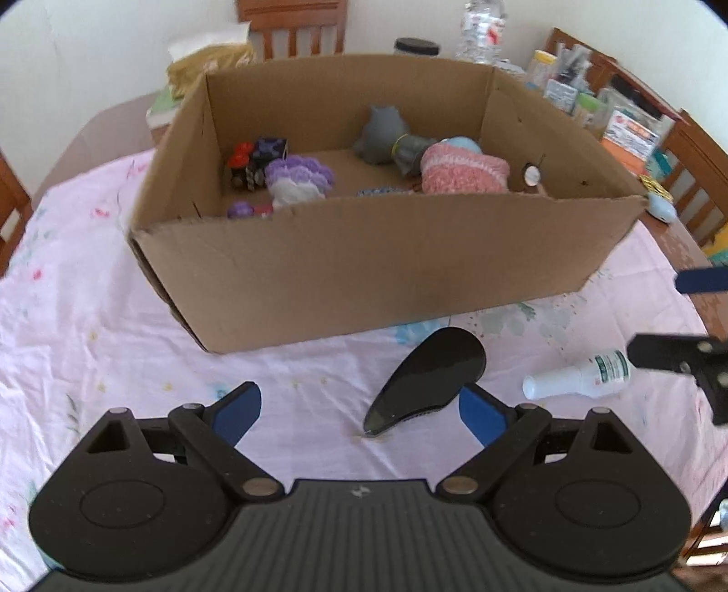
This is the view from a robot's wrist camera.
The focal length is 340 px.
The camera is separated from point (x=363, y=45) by 995mm.
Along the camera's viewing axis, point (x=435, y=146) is 239mm out.
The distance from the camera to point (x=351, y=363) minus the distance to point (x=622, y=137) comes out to -106mm.
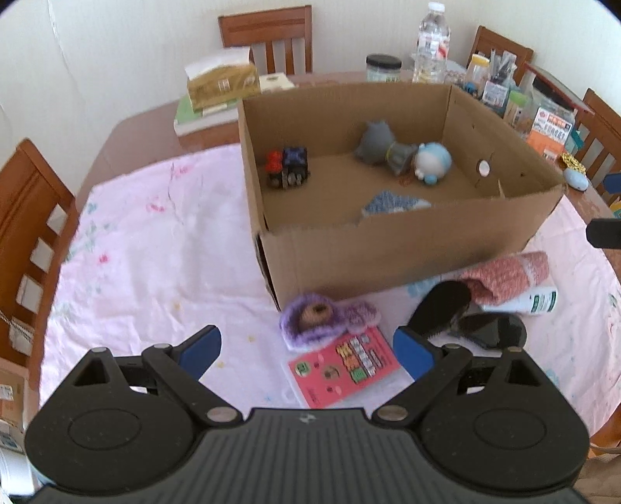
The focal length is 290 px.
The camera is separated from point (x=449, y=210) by 168mm.
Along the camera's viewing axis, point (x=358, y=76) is 566mm out.
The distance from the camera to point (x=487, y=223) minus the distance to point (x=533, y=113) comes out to -138mm.
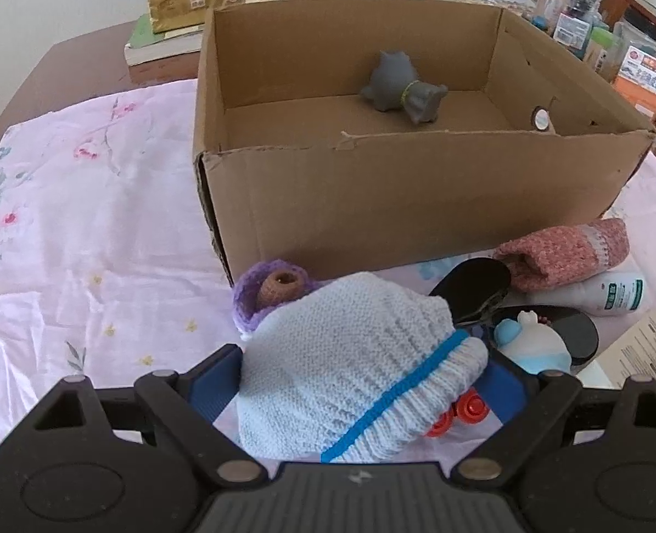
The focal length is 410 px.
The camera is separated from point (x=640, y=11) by 312mm.
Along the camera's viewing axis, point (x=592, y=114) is 258mm out.
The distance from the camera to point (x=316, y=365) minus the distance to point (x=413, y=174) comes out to -69mm.
